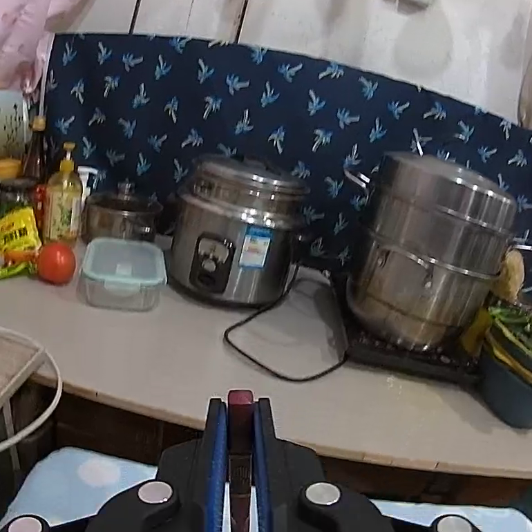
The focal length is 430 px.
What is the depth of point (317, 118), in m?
0.90
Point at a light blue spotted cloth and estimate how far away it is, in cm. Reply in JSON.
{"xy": [92, 473], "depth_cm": 44.1}
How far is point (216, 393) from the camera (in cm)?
57.1
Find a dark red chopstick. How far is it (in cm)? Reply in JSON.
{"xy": [239, 508], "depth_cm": 11.4}
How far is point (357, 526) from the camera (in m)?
0.07
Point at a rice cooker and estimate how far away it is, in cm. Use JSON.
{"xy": [231, 231], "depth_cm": 72.9}
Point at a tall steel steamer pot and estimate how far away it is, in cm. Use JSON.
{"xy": [431, 251], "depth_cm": 63.2}
